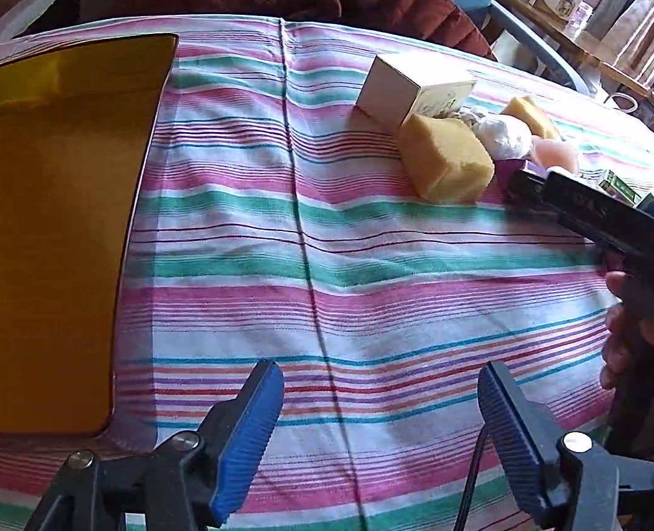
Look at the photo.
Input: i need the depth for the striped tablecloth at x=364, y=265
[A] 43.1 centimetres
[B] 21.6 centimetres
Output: B
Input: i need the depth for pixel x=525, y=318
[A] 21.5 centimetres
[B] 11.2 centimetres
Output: A
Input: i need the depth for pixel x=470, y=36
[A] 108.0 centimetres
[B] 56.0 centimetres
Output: B
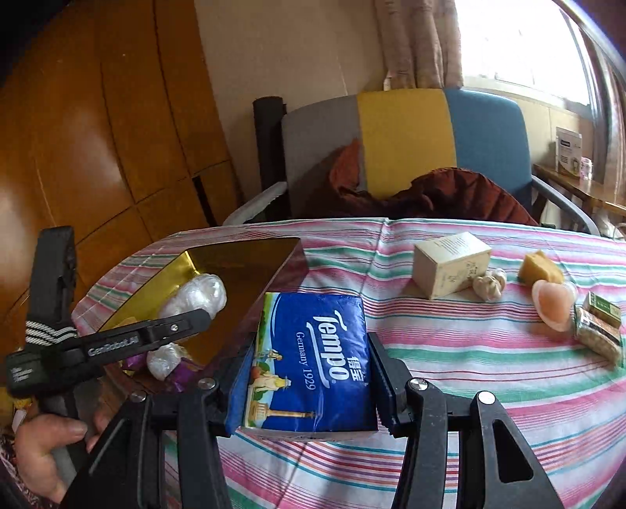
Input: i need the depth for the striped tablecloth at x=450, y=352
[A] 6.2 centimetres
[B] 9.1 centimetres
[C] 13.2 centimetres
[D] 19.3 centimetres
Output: D
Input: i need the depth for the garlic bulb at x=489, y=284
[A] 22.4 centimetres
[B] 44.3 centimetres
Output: A
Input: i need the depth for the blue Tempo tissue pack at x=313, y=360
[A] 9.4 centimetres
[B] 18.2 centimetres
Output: A
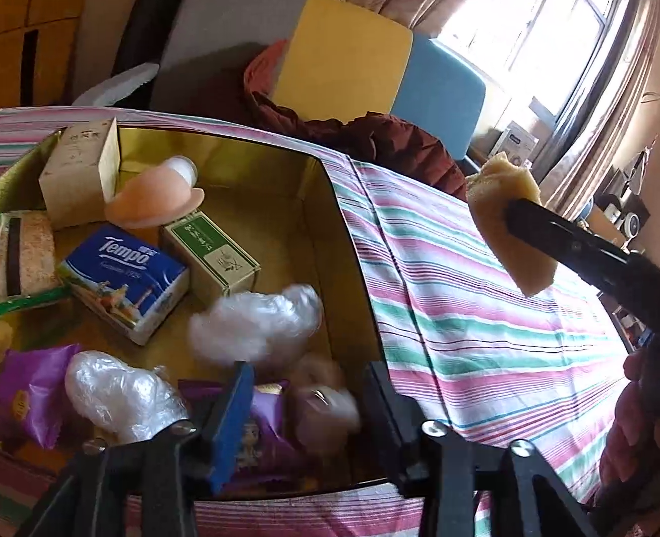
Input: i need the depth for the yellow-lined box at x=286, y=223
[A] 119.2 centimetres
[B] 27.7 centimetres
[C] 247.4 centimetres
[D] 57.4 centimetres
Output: B
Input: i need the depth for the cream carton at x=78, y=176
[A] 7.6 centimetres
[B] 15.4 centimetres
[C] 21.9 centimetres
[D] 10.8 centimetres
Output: B
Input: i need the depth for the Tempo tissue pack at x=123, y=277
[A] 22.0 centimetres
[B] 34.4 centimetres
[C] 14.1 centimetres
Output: C
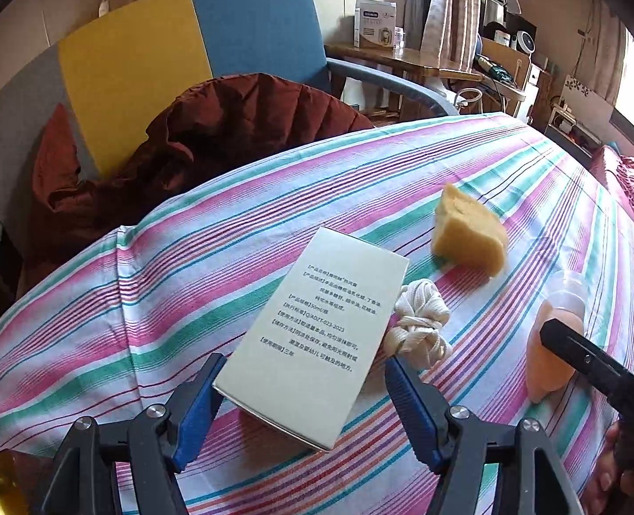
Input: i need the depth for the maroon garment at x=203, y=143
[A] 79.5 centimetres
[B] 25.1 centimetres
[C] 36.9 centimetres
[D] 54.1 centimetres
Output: C
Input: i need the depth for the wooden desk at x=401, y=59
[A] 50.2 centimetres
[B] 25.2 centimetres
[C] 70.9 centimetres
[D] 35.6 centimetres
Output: C
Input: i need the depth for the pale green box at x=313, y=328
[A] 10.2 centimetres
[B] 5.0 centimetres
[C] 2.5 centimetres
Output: A
